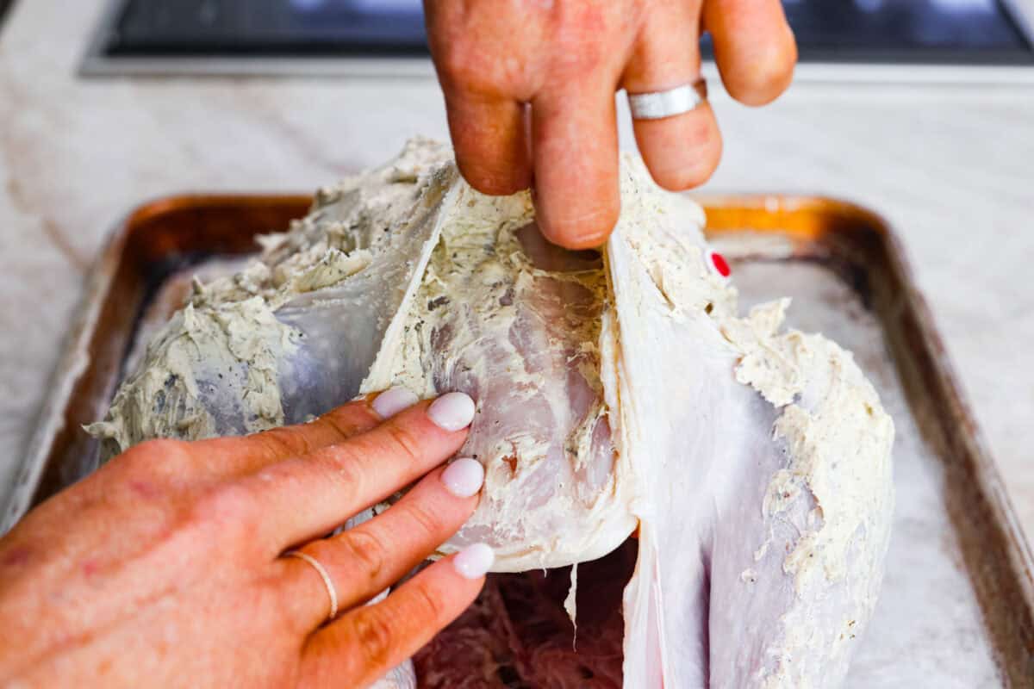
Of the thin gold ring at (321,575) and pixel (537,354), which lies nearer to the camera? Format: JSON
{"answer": "thin gold ring at (321,575)"}

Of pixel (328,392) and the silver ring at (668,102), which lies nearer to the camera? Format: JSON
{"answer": "silver ring at (668,102)"}

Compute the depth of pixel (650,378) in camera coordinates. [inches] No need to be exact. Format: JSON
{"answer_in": 16}

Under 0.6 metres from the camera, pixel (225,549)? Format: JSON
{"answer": true}

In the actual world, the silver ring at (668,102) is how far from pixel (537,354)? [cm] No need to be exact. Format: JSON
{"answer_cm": 10}

